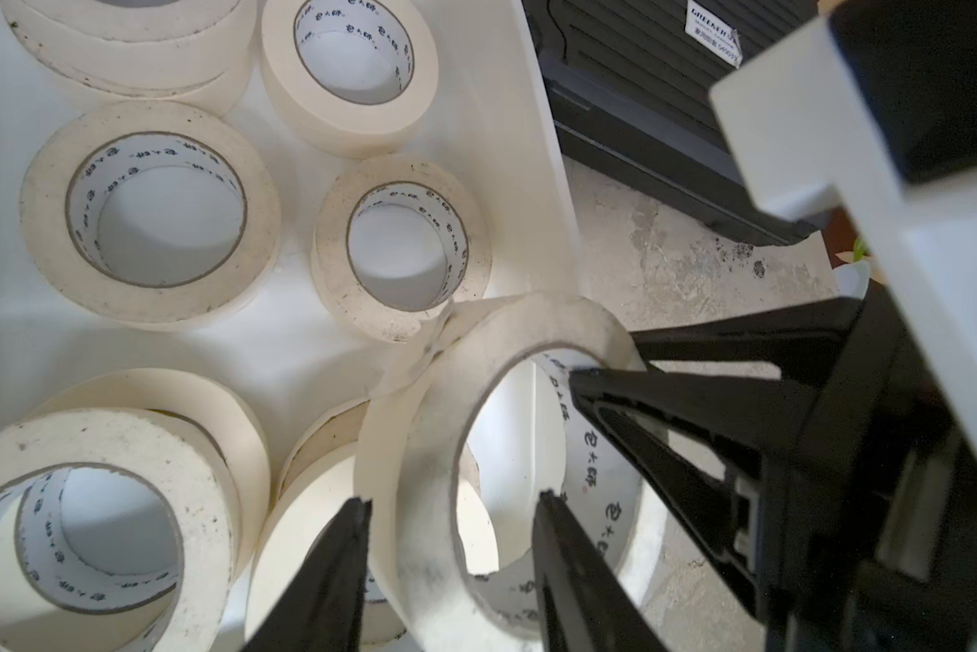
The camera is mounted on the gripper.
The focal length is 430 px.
Q: If a second camera were placed far out along the first camera's view direction, facing back at it, which object would it see as more distant, the larger-looking roll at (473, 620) or the art tape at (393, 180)?
A: The larger-looking roll
Q: Looking from the bottom of the picture upward, is the art tape seen later than the larger-looking roll?
A: Yes
Q: Rebuilding this photo as paper cutout layers, should the art tape be placed behind the larger-looking roll?
A: Yes
